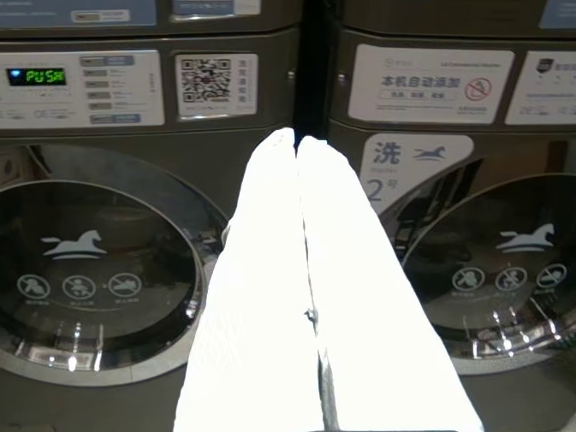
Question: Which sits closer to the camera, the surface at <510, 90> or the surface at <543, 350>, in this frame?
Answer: The surface at <510, 90>.

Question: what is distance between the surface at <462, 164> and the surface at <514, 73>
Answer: 146 millimeters.

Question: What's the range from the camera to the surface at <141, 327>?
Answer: 1006 millimeters.

